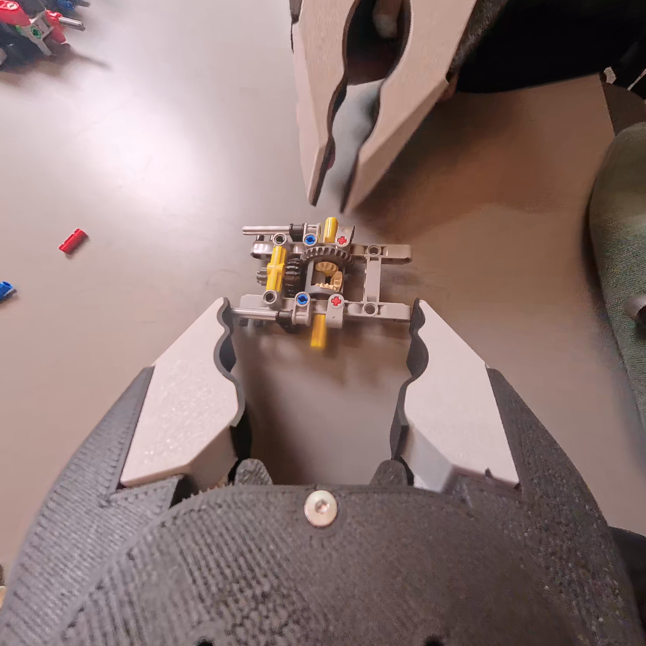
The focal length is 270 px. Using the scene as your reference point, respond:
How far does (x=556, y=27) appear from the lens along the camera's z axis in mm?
197

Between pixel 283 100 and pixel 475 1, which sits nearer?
pixel 475 1

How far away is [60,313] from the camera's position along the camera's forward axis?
0.145 meters

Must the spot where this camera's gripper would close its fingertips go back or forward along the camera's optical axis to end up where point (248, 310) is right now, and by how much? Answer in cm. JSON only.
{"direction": "back", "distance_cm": 2.1}

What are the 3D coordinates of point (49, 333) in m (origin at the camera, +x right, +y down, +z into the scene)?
(-0.143, 0.006, 0.142)

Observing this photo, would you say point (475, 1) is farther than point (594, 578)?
Yes

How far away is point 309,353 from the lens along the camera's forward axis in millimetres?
147

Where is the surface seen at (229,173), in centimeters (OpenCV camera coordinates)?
(-6.1, -9.7, 17.6)

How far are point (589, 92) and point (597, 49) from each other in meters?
0.028

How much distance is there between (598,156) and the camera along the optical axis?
0.639 ft

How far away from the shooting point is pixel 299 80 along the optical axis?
0.378 feet

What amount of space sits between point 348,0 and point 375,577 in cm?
17.1

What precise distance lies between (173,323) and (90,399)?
0.173ft

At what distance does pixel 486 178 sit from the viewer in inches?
7.28

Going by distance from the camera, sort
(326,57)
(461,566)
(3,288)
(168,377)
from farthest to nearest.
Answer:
(3,288) → (326,57) → (168,377) → (461,566)

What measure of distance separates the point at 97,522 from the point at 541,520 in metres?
0.085

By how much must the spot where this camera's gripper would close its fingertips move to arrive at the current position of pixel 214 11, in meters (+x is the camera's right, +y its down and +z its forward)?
(-0.087, -0.234, 0.064)

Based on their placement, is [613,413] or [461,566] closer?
[461,566]

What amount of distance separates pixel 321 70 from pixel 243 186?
0.272 feet

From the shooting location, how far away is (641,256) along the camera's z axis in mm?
135

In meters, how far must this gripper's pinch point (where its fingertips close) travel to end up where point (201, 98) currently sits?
0.173

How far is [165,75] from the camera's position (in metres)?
0.196

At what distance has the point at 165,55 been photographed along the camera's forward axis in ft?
0.660

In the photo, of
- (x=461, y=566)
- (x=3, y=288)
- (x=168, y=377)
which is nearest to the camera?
(x=461, y=566)

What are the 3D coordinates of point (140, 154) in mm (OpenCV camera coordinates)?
(-119, -110, 176)

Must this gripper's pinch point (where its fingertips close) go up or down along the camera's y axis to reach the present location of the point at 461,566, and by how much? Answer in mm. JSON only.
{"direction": "down", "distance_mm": 53}

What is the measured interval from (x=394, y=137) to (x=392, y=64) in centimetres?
7.0
